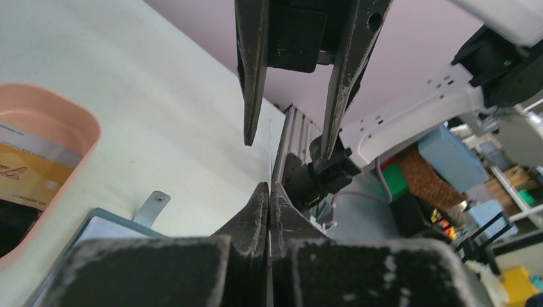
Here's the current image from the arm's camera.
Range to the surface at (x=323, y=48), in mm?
202 millimetres
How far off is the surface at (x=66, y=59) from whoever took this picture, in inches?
15.0 inches
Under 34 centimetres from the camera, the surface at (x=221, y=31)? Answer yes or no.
no
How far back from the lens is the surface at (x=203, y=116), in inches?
19.8 inches
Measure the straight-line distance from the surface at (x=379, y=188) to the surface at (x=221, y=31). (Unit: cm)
62.4 centimetres
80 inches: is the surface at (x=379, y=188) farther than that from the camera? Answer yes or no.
no
